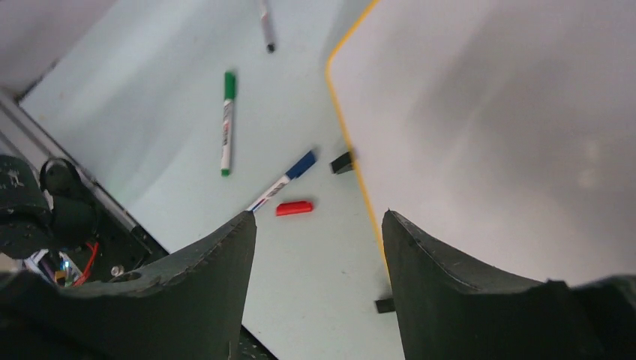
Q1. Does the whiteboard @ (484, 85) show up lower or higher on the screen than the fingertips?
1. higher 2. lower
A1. 1

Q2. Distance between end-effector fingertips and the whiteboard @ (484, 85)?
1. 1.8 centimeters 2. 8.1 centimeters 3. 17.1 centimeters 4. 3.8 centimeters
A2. 3

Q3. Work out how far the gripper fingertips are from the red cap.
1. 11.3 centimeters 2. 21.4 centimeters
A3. 2

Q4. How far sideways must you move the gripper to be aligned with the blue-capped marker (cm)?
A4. left: 2.0 centimeters

